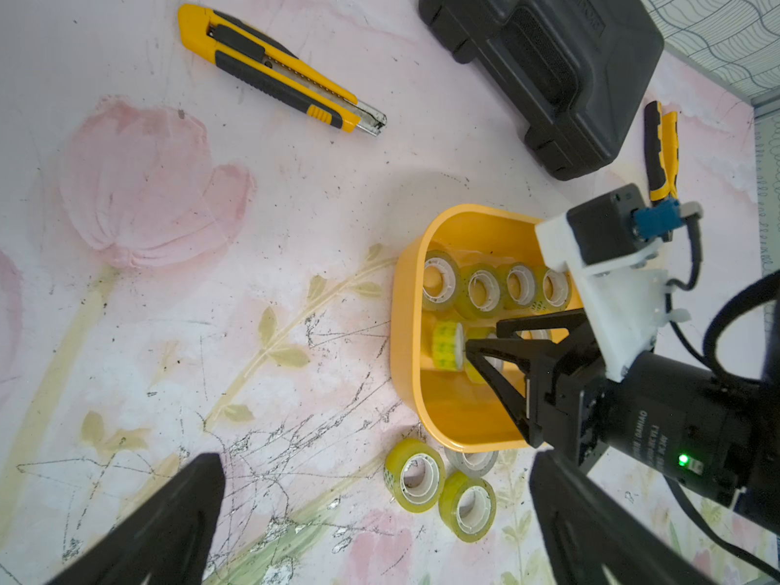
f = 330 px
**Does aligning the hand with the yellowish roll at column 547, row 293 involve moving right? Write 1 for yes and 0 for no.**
1

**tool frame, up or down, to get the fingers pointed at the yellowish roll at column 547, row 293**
down

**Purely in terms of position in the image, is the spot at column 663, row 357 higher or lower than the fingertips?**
higher

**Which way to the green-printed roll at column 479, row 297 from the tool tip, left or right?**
right

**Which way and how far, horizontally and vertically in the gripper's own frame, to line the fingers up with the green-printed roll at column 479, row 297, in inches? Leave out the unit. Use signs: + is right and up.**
[3.6, -2.1]

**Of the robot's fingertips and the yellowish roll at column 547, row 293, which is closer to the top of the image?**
the yellowish roll at column 547, row 293

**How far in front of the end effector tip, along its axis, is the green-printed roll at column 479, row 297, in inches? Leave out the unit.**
7.8

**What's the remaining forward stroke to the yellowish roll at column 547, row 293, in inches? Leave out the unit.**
8.6

